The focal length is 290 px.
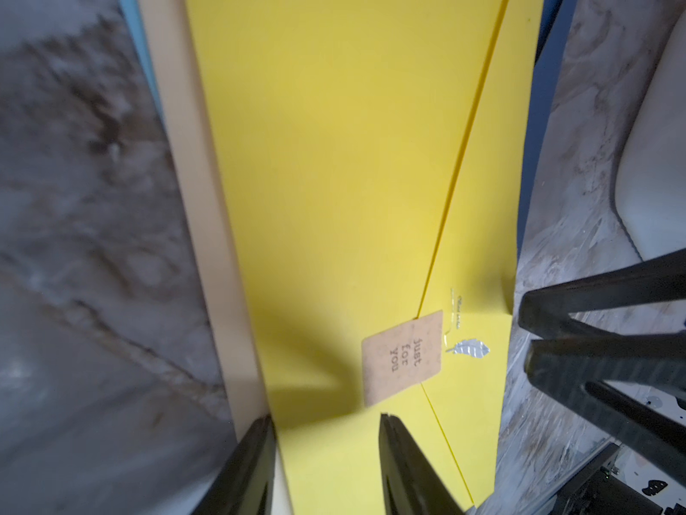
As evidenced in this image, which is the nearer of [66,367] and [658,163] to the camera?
[66,367]

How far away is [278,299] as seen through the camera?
7.7 cm

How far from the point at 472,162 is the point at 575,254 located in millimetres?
152

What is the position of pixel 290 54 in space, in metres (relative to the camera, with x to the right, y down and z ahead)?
(-0.013, -0.044, 0.068)

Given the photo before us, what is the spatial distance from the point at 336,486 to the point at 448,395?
5.8cm

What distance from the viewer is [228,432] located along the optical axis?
0.088 m

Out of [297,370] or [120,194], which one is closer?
[120,194]

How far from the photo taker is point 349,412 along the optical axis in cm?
9.7

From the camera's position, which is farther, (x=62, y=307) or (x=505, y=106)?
(x=505, y=106)

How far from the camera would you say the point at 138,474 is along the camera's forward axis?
2.96 inches

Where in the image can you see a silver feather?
(469, 348)

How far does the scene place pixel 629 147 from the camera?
0.669ft

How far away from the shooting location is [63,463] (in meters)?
0.065

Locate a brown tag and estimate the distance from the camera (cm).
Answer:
[402,357], 10.5 cm

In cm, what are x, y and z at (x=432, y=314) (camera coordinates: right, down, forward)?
(3.4, 2.1, 11.0)

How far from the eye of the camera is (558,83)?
14.6 cm

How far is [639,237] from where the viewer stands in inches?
9.34

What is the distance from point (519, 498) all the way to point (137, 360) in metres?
0.342

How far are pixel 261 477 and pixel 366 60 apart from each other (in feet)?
0.354
